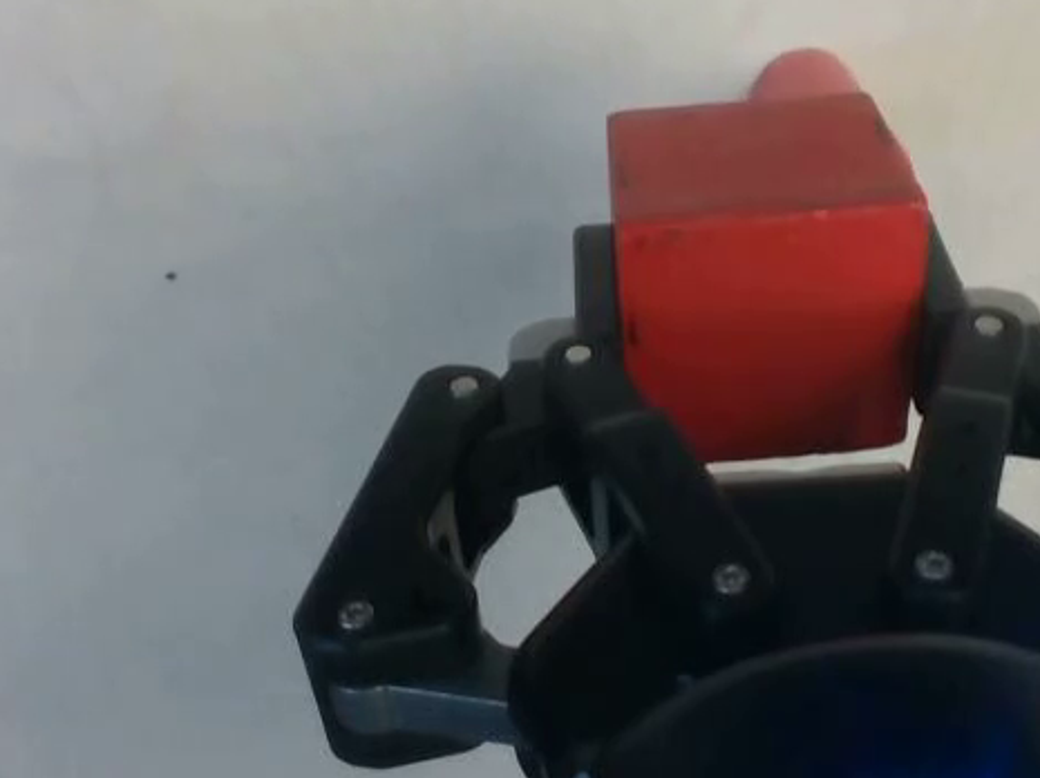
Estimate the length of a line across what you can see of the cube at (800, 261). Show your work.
True size ≈ 4.2 cm
Edge pixels: (618, 273), (927, 254)
Size in the image = √((927 − 618)² + (273 − 254)²) = 310 px
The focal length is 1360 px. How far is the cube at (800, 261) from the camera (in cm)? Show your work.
Depth = focal length × true size ÷ size in the image = 1360 × 4.2 ÷ 310 = 18.4 cm
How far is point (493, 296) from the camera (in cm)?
40.2
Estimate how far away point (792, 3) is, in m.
0.361
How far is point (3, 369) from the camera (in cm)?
40.7
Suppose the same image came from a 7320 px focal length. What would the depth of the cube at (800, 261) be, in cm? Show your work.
Depth = focal length × true size ÷ size in the image = 7320 × 4.2 ÷ 310 = 99.2 cm
